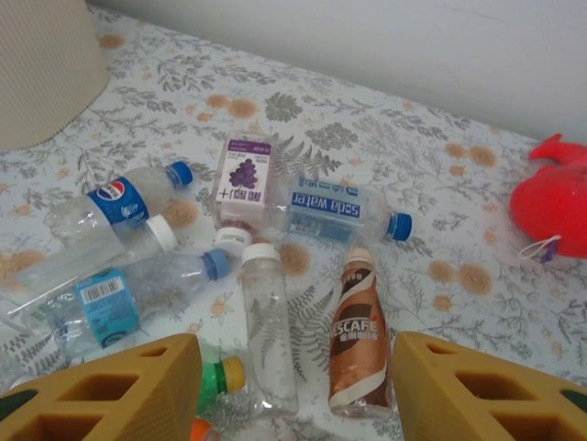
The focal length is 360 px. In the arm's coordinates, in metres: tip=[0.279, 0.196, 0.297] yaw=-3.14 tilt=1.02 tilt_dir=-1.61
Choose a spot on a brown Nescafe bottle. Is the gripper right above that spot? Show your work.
Brown Nescafe bottle: pixel (359, 333)
Spot straight below the gripper: (277, 415)
Offset right in the picture ≈ 0.072 m
Offset up in the picture ≈ 0.066 m
Picture right, in the arm's axes = (cos(yaw), sin(yaw)) = (cos(-3.14), sin(-3.14)) = (-1.000, -0.002)
Picture up, in the arm's axes = (-sin(yaw), cos(yaw)) = (0.002, -1.000)
Move = offset right · picture right + offset up · picture up = 0.072 · (-1.000, -0.002) + 0.066 · (0.002, -1.000) = (-0.072, -0.066) m
Goal = tip + move = (0.279, 0.196) + (-0.072, -0.066) = (0.207, 0.130) m
Length of the move = √((-0.072)² + (-0.066)²) = 0.098 m
Lined up (within 0.02 m)? 0.098 ≥ 0.02, so no
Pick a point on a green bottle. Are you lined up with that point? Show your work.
Green bottle: pixel (223, 376)
Spot straight below the gripper: (277, 415)
Offset right in the picture ≈ -0.048 m
Offset up in the picture ≈ 0.032 m
Picture right, in the arm's axes = (cos(yaw), sin(yaw)) = (cos(-3.14), sin(-3.14)) = (-1.000, -0.002)
Picture up, in the arm's axes = (-sin(yaw), cos(yaw)) = (0.002, -1.000)
Move = offset right · picture right + offset up · picture up = -0.048 · (-1.000, -0.002) + 0.032 · (0.002, -1.000) = (0.048, -0.032) m
Goal = tip + move = (0.279, 0.196) + (0.048, -0.032) = (0.327, 0.164) m
Length of the move = √(0.048² + (-0.032)²) = 0.058 m
Lined up (within 0.02 m)? 0.058 ≥ 0.02, so no
